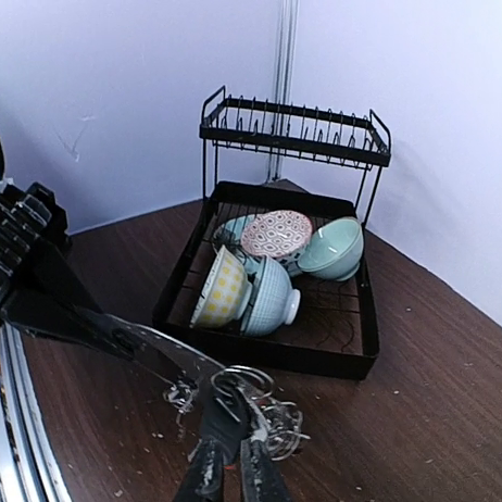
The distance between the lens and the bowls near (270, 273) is 18 inches.
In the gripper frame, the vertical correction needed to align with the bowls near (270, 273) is 4 inches down.
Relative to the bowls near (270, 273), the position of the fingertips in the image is lower.
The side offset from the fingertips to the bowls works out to 2 inches to the right.
